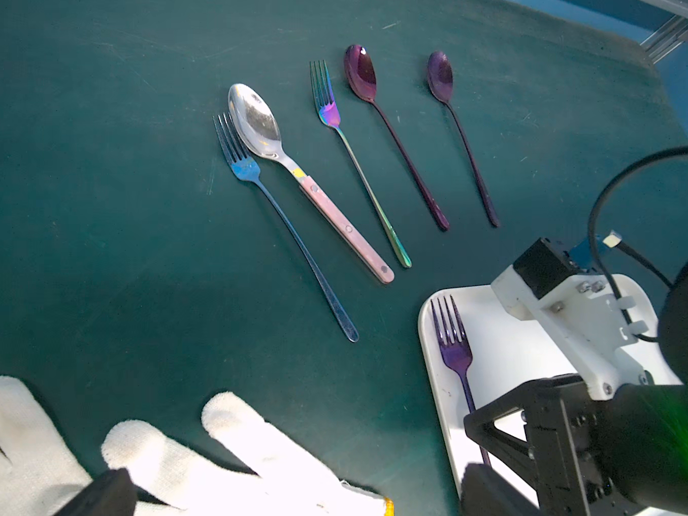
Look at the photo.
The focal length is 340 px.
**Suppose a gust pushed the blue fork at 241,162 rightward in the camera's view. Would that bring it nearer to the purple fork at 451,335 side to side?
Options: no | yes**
yes

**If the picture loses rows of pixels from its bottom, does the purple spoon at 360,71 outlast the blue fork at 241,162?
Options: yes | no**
yes

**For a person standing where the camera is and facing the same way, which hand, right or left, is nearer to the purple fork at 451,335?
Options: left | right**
right

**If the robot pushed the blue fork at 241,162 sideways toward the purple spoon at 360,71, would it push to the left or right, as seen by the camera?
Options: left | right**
right

